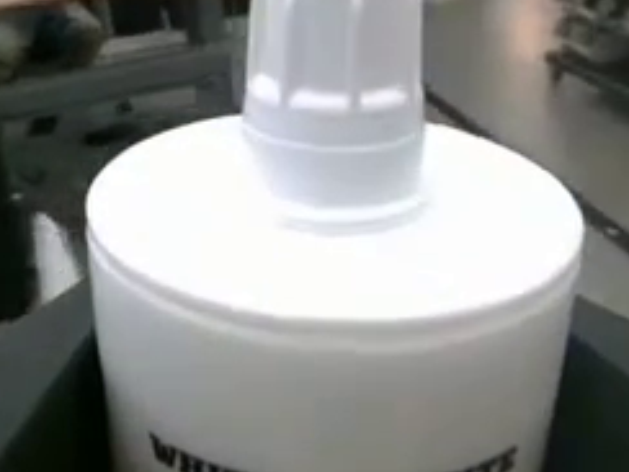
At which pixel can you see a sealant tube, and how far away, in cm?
(323, 315), 7.0 cm

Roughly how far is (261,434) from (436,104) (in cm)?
343.9

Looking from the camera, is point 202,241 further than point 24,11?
No

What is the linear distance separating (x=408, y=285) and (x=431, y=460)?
0.016 metres

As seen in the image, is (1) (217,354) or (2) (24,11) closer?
(1) (217,354)

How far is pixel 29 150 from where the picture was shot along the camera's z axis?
2902mm

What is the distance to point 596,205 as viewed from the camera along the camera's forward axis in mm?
2574

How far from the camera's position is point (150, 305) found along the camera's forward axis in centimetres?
7.3

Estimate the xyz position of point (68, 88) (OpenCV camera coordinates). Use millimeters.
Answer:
(-759, -450, 2484)

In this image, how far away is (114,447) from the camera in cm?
8.7

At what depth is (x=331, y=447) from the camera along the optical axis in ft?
0.245

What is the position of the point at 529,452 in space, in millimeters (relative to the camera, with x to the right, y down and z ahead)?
(20, 21, 84)

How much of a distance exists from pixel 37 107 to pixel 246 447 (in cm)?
255.2

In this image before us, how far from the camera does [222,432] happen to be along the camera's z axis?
76 millimetres

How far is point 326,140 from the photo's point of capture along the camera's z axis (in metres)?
0.077

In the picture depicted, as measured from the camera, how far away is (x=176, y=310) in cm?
7.2
